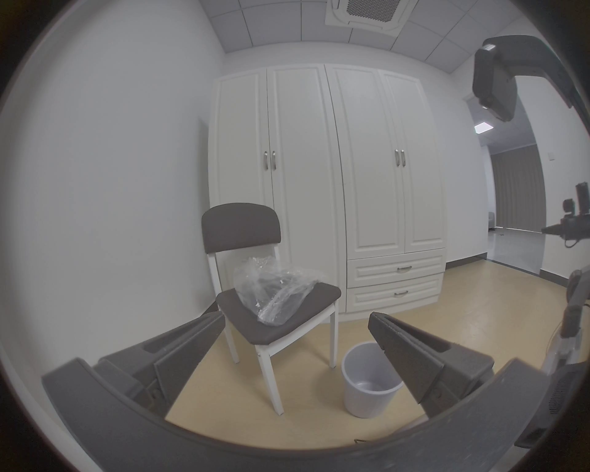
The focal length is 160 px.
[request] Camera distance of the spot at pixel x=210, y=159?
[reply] 852 millimeters.
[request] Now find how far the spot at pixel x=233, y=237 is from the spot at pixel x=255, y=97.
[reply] 899 millimeters.
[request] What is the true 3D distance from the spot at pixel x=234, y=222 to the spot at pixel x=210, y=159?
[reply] 527 millimeters.
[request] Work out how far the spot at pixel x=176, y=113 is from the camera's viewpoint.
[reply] 689 millimeters.
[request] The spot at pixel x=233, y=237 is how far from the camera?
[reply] 657 millimeters.
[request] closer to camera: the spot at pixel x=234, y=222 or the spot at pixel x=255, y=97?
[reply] The spot at pixel x=234, y=222.
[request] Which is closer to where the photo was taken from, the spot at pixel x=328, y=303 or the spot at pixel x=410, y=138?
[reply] The spot at pixel x=328, y=303.
